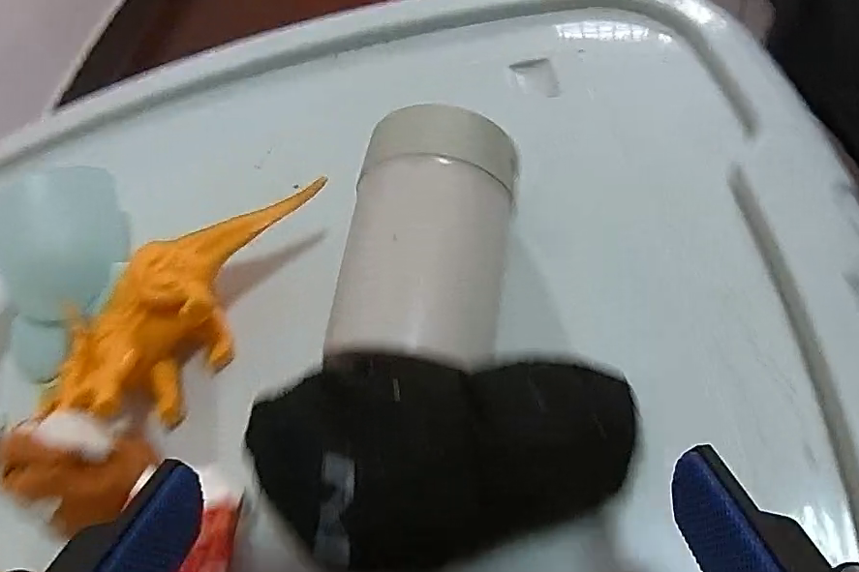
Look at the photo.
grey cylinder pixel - (x=423, y=247)
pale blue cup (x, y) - (x=55, y=247)
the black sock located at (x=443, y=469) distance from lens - 12.3 cm.
